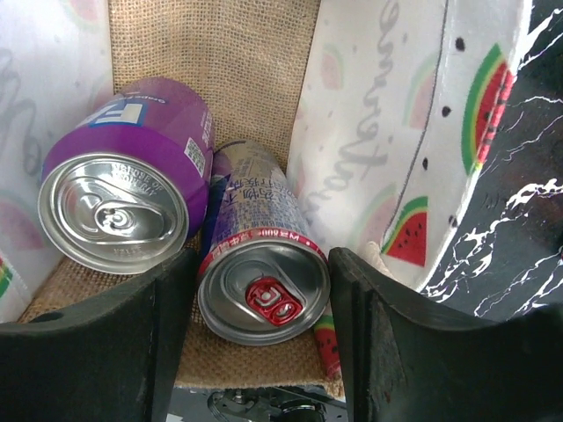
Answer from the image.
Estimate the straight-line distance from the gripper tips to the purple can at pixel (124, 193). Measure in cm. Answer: About 6.0 cm
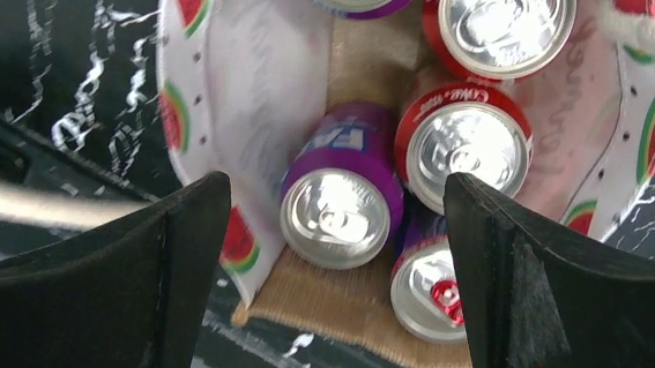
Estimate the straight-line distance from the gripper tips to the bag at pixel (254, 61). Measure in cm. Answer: About 10.8 cm
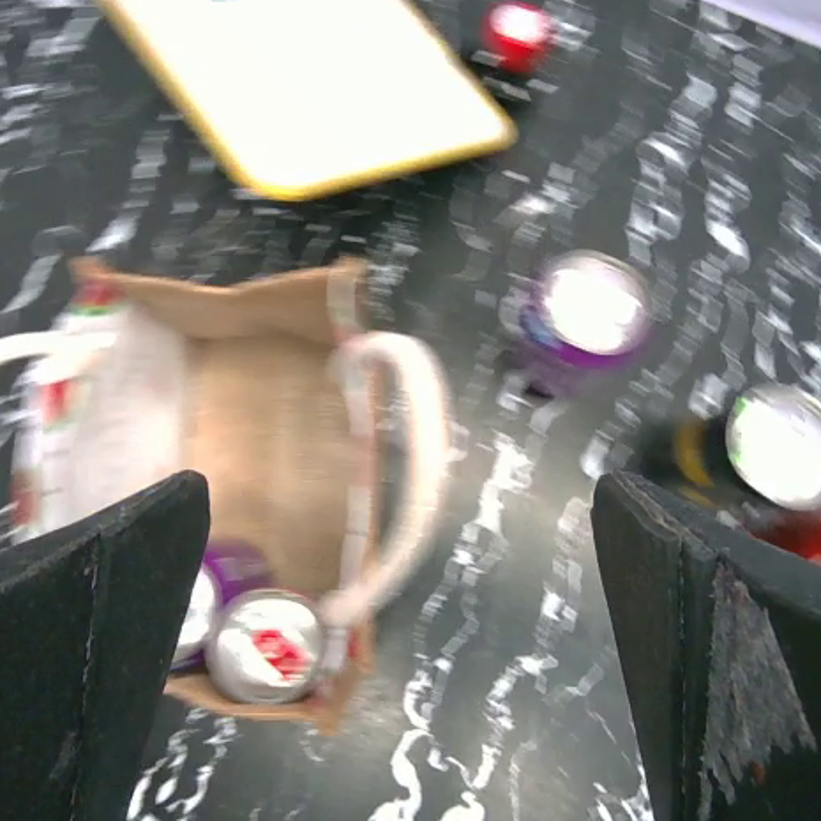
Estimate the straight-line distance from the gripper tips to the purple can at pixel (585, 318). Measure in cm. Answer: About 23.9 cm
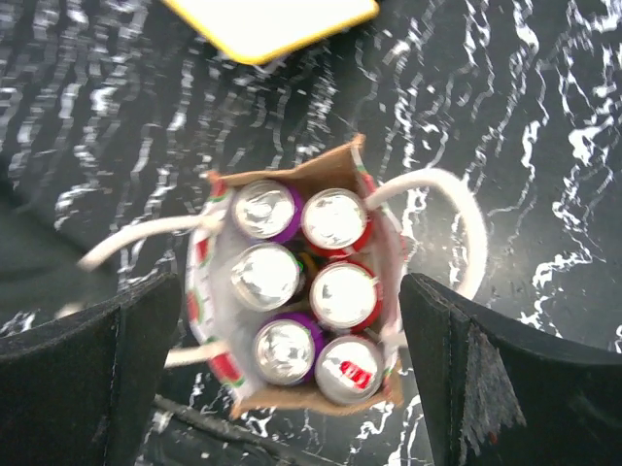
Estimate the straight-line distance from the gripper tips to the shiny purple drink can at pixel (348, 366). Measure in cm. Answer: About 17.7 cm
